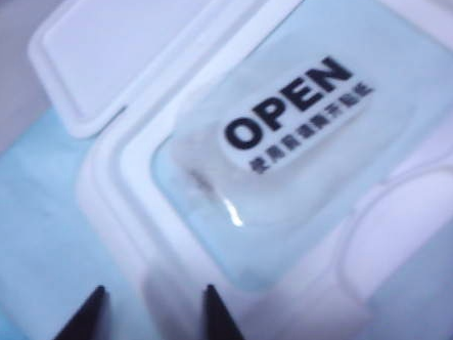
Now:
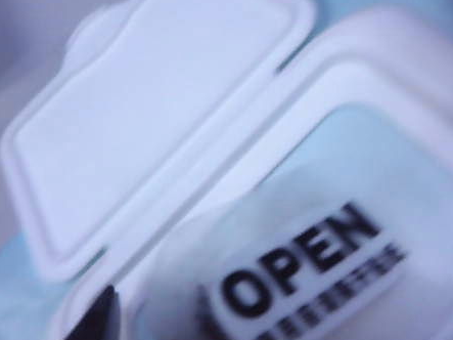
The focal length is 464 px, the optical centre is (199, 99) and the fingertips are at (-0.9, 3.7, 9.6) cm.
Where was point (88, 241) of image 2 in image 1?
[110, 104]
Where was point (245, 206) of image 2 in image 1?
[243, 67]
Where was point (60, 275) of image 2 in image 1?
[88, 132]
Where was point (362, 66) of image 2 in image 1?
out of view
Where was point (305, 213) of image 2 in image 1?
[291, 69]
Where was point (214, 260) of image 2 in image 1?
[217, 113]
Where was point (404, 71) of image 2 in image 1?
out of view
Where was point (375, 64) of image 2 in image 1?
out of view
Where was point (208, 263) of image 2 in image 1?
[213, 116]
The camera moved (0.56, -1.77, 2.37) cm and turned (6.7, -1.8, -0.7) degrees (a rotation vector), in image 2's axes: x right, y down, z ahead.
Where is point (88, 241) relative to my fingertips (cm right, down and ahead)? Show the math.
Match in image 1: (110, 104)
Lens distortion: small
Corrected for the turn = (110, 104) rotated by (-6.7, 1.8, 0.7) degrees = (124, 157)
Shift in y = 157 - 241 = -84 px
Pixels from centre = 157 - 99 = 58 px
Depth = (focal length · move down - pixels from centre · move ahead) / shift = (464 · (-1.77) - 58 · 2.37) / (-84) = (-821.28 - 137.46) / (-84) = -958.74 / (-84) = 11.4 cm
Right of the camera = (x - centre x) · depth / focal length = (88 - 199) · 11.4 / 464 = -2.7 cm
Down from the camera = (y - centre y) · depth / focal length = (241 - 99) · 11.4 / 464 = 3.5 cm
From the fingertips = (right, down, depth) - fingertips = (-2.7, 3.5, 11.4) - (-0.9, 3.7, 9.6) = (-1.8, -0.2, 1.8) cm
Between the fingers? no
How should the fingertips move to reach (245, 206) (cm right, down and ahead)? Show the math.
Match in image 1: (243, 67)
Lens distortion: small
Corrected for the turn = (243, 67) rotated by (-6.7, 1.8, 0.7) degrees = (258, 122)
Shift in y = 122 - 206 = -84 px
Pixels from centre = 122 - 99 = 23 px
Depth = (focal length · move down - pixels from centre · move ahead) / shift = (464 · (-1.77) - 23 · 2.37) / (-84) = (-821.28 - 54.51) / (-84) = -875.79 / (-84) = 10.4 cm
Right of the camera = (x - centre x) · depth / focal length = (245 - 199) · 10.4 / 464 = 1.0 cm
Down from the camera = (y - centre y) · depth / focal length = (206 - 99) · 10.4 / 464 = 2.4 cm
From the fingertips = (right, down, depth) - fingertips = (1.0, 2.4, 10.4) - (-0.9, 3.7, 9.6) = (1.9, -1.3, 0.8) cm
Between the fingers? maybe
